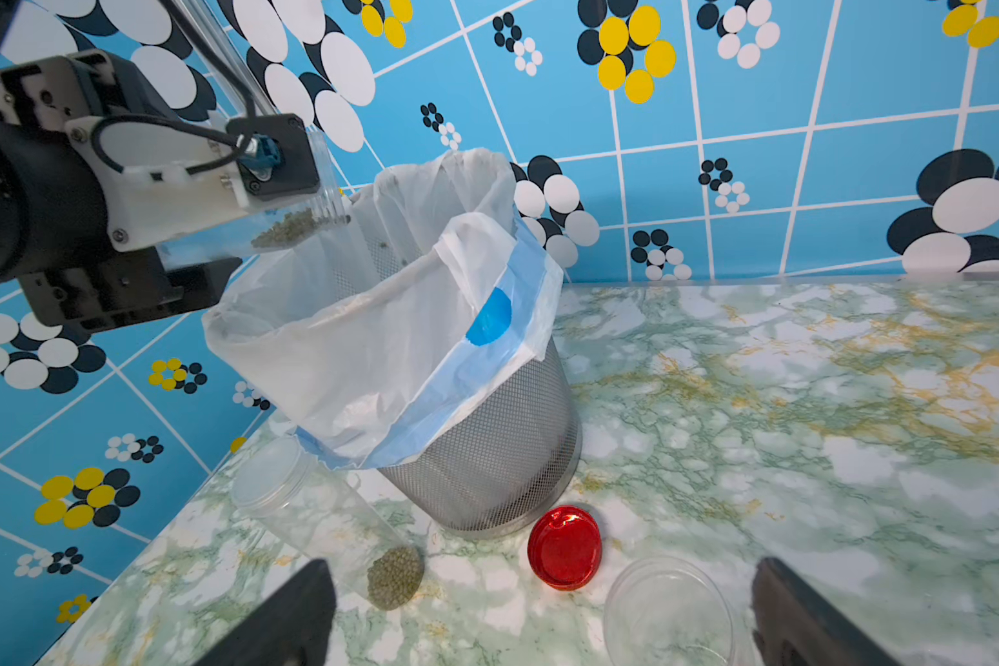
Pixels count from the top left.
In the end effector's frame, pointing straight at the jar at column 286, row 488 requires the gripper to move down.
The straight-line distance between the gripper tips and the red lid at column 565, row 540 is 312 millimetres.
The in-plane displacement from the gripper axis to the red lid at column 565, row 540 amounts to 28 millimetres right and 234 millimetres down.
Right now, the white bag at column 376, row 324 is 180 millimetres from the gripper tips.
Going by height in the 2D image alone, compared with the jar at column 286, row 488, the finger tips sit lower.
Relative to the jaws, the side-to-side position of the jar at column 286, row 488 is 174 millimetres left.
